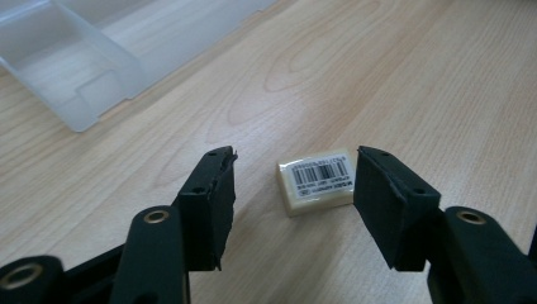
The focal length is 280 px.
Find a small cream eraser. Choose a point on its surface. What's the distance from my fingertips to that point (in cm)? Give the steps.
Where the fingertips would meet: at (293, 167), depth ≈ 11.2 cm
Small cream eraser: at (315, 175), depth ≈ 11.9 cm
Forward = object depth - fingertip depth = 11.9 - 11.2 = 0.7 cm
Right of the fingertips ≈ 1.0 cm
Down from the fingertips ≈ 0.4 cm
Distance = √(forward² + right² + down²) = √(0.7² + 1.0² + 0.4²) = 1.3 cm
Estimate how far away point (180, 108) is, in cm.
14.2
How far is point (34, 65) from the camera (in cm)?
15.2
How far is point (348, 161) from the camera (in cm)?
12.2
